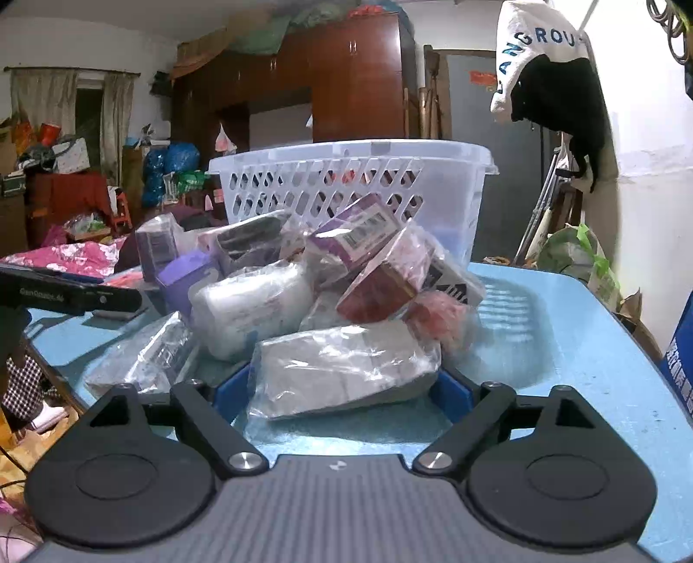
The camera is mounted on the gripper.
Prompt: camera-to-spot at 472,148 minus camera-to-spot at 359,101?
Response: approx. -2.08 metres

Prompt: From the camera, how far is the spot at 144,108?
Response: approx. 3.01 metres

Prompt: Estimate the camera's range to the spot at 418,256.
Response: approx. 0.17 metres

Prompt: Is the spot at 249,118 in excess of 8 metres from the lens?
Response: nope

